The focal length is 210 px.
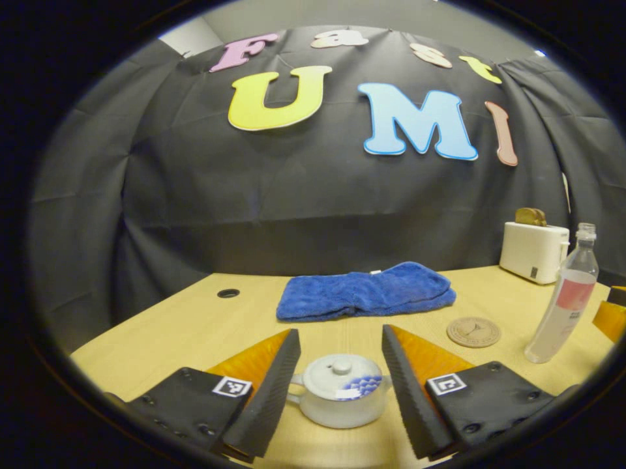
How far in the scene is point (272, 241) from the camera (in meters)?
0.60

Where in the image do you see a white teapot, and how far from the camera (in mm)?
(341,391), 105 mm

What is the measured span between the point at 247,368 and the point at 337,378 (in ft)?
0.25

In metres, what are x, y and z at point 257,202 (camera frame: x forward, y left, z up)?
(0.579, 0.160, 0.105)

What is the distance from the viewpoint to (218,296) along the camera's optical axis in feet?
1.55

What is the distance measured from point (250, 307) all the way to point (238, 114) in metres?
0.64

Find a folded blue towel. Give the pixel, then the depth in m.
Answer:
[367, 290], 0.394 m

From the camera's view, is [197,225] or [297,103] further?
[197,225]

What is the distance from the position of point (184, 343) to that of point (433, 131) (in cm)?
84.7

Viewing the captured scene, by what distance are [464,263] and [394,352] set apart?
0.63 meters

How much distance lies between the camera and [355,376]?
0.12 metres

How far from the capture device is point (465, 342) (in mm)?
200

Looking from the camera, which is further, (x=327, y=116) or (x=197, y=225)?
(x=197, y=225)

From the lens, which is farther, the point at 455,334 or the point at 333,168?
the point at 333,168

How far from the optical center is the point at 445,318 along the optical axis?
29.2 cm

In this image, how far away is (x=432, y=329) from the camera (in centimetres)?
26.6

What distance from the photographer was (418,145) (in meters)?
0.51

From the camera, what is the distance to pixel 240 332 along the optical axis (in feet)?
1.01

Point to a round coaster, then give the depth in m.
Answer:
(473, 331), 0.218 m

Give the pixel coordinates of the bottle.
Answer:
(563, 296)

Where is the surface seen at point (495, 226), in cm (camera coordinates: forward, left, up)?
(49.5, -59.8, 3.6)
